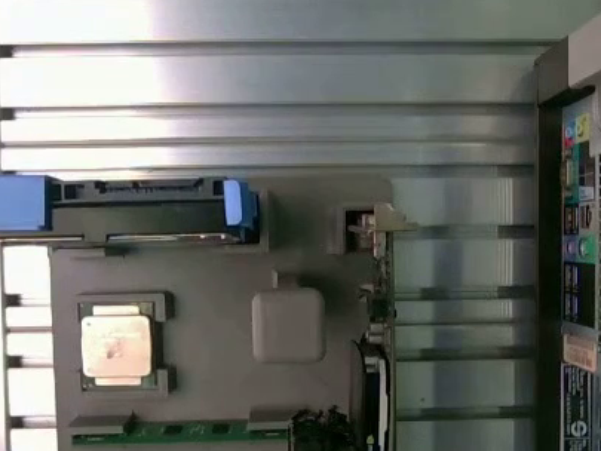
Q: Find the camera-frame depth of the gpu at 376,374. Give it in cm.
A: 29.5 centimeters
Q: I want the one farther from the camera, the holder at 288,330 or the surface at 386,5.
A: the surface at 386,5
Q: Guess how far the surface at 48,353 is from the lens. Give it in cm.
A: 37.0 centimeters
